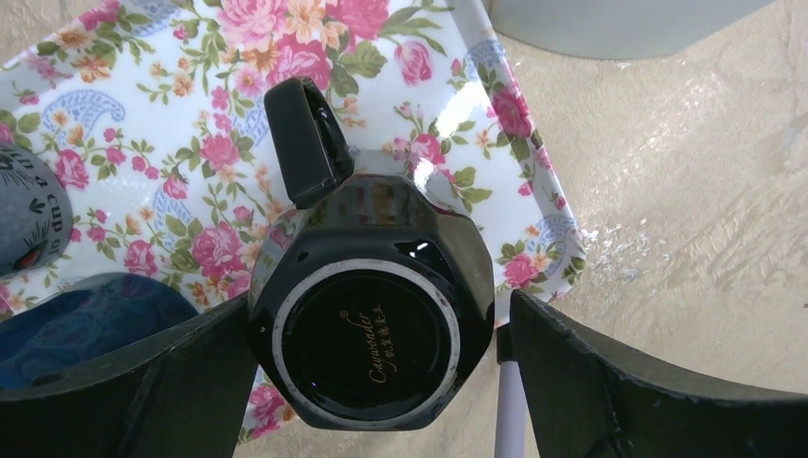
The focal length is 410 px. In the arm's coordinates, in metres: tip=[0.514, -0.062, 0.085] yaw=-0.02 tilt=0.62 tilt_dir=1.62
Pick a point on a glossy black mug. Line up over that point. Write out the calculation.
Glossy black mug: at (372, 334)
Spot straight below the gripper: (388, 299)
Gap right in the picture ≈ 0.000 m
Gap up in the picture ≈ 0.008 m (measured in the arm's xy plane; from this camera angle, the point appears below the landing spot)
Picture right, in the arm's axes = (cos(yaw), sin(yaw)) = (cos(-0.02), sin(-0.02)) = (1.000, -0.020)
Picture up, in the arm's axes = (-sin(yaw), cos(yaw)) = (0.020, 1.000)
Move = gap right × picture right + gap up × picture up = 0.000 × (1.000, -0.020) + 0.008 × (0.020, 1.000) = (0.000, 0.008) m
Goal = tip + move = (0.514, -0.062) + (0.000, 0.008) = (0.514, -0.054) m
Length of the move = √(0.000² + 0.008²) = 0.008 m
Already lined up (within 0.02 m)? 0.008 < 0.02, so yes
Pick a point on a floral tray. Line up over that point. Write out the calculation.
Floral tray: at (143, 114)
Spot straight below the gripper: (388, 299)
Gap right in the picture ≈ -0.122 m
Gap up in the picture ≈ 0.067 m
Picture right, in the arm's axes = (cos(yaw), sin(yaw)) = (cos(-0.02), sin(-0.02)) = (1.000, -0.020)
Picture up, in the arm's axes = (-sin(yaw), cos(yaw)) = (0.020, 1.000)
Move = gap right × picture right + gap up × picture up = -0.122 × (1.000, -0.020) + 0.067 × (0.020, 1.000) = (-0.121, 0.069) m
Goal = tip + move = (0.514, -0.062) + (-0.121, 0.069) = (0.393, 0.007) m
Length of the move = √((-0.121)² + 0.069²) = 0.139 m
Already lined up (within 0.02 m)? 0.139 ≥ 0.02, so no
